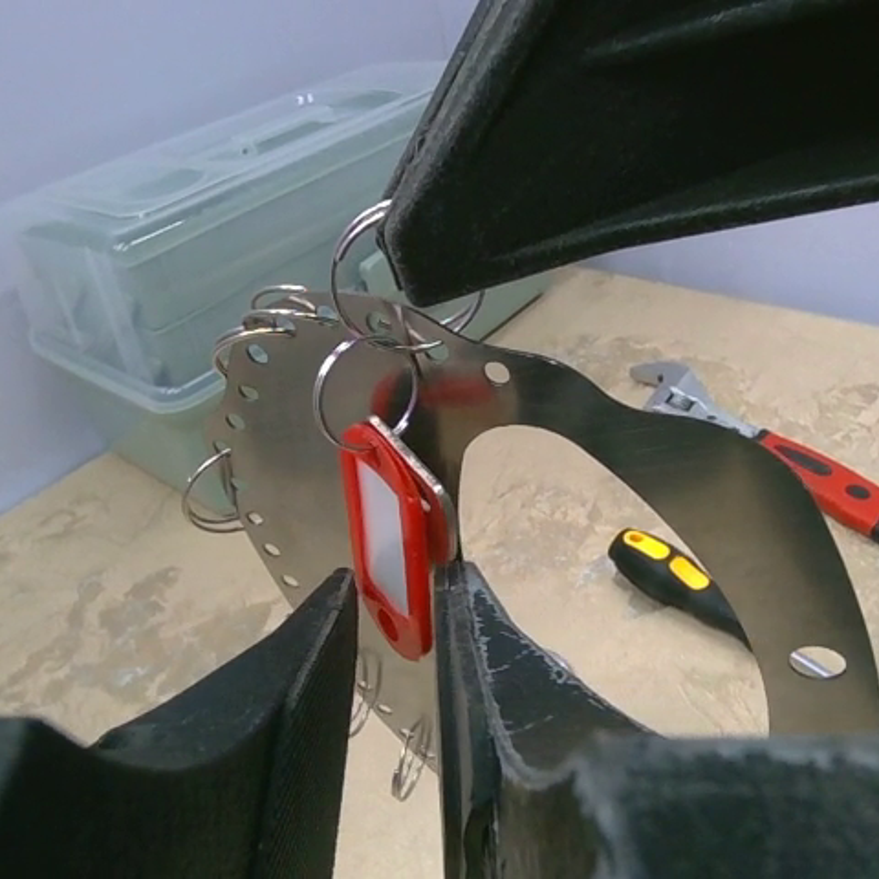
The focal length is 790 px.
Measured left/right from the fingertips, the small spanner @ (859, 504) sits 251 millimetres right.
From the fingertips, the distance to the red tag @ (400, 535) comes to 18 millimetres.
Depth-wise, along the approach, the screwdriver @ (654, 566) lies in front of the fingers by 156 millimetres.
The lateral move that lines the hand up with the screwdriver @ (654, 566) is 121 millimetres right.
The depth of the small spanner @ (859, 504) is 461 millimetres.
